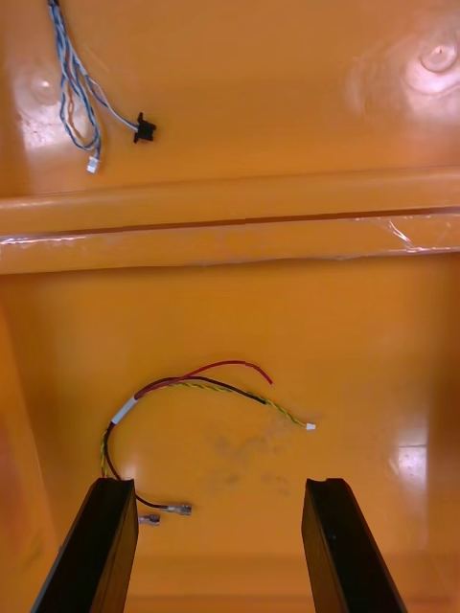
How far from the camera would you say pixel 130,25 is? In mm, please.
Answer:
It's 193 millimetres away.
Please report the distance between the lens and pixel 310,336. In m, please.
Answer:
Maybe 0.23 metres.
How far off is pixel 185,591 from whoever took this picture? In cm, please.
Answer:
Approximately 29 centimetres.
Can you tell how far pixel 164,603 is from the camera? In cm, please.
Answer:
Depth: 29 centimetres.
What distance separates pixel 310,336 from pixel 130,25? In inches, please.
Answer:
Best guess: 8 inches.
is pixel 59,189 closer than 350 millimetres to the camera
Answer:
yes
